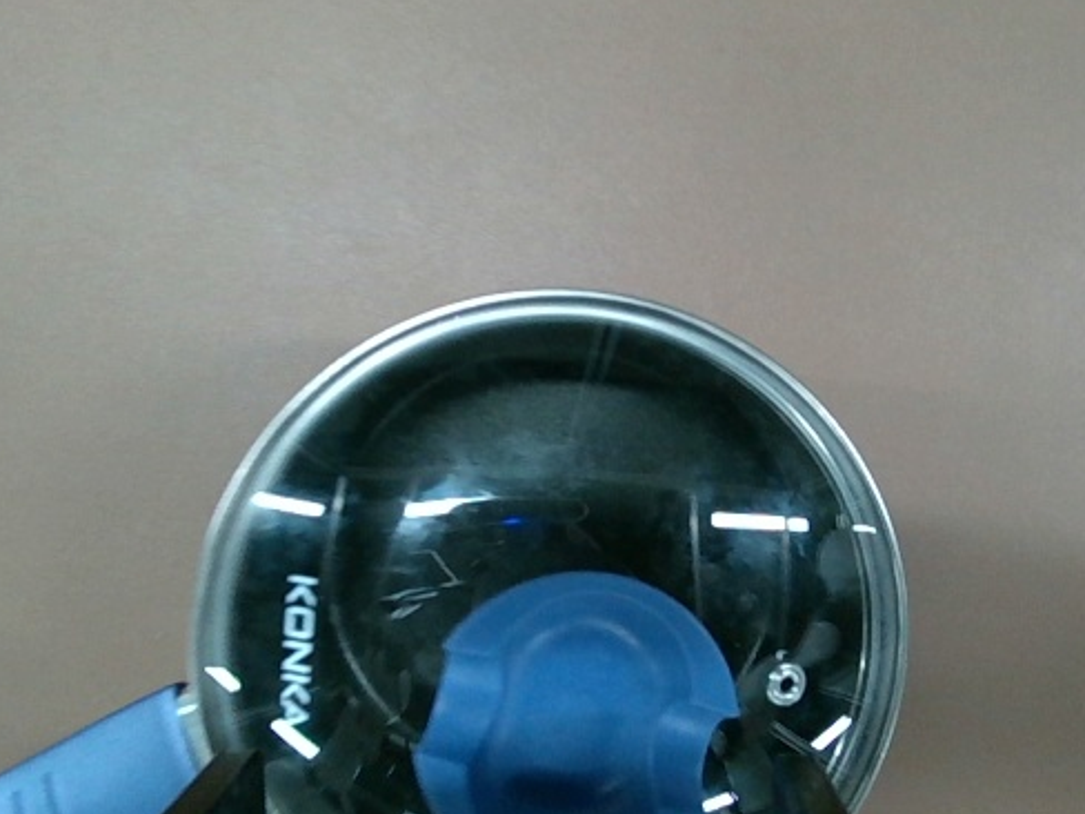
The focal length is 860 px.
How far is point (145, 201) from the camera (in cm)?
26.5
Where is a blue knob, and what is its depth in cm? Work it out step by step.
Pixel: (581, 730)
Edges: (438, 687), (703, 770)
Size in pixels = sqrt((703 - 438)**2 + (770 - 687)**2) = 278 px
Actual size ~ 5.1 cm
Distance = focal length * actual size / size in pixels = 860 * 5.1 / 278 = 15.8 cm
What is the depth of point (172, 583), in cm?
27.9
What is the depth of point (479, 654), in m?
0.161
